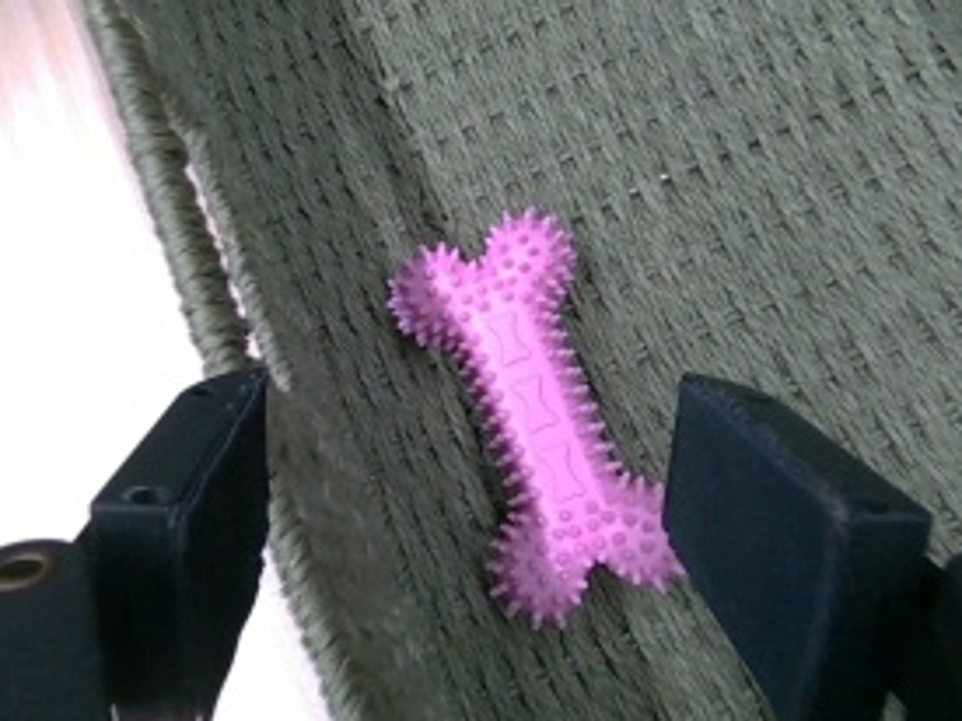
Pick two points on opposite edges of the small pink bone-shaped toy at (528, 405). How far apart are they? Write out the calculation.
Actual size ≈ 9.5 cm
Opposite edges: (476, 260), (589, 573)
Size in pixels = √((589 - 476)² + (573 - 260)²) = 333 px
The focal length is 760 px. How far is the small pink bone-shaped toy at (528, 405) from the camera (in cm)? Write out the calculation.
Distance = focal length × actual size / size in pixels = 760 × 9.5 / 333 = 21.7 cm
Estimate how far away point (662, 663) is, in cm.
22.4
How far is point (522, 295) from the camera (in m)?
0.224
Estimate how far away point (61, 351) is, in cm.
28.1
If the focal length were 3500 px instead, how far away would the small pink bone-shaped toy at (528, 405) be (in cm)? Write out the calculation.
Distance = focal length × actual size / size in pixels = 3500 × 9.5 / 333 = 99.8 cm
